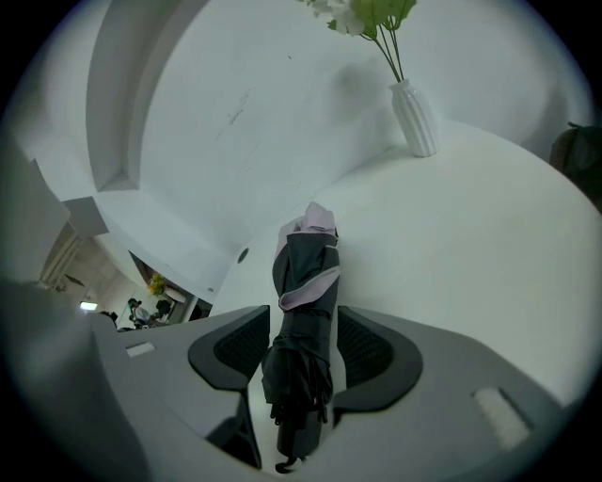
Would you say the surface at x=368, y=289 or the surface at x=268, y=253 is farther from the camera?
The surface at x=268, y=253
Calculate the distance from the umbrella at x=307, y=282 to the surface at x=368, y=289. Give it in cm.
7.4 cm
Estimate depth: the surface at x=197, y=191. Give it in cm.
41.7 cm
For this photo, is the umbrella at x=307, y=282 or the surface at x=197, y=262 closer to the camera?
The umbrella at x=307, y=282
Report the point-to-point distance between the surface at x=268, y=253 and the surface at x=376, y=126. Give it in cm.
39.2 cm
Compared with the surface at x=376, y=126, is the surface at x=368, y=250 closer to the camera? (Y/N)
Y
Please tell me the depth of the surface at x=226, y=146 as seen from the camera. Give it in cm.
30.4 cm
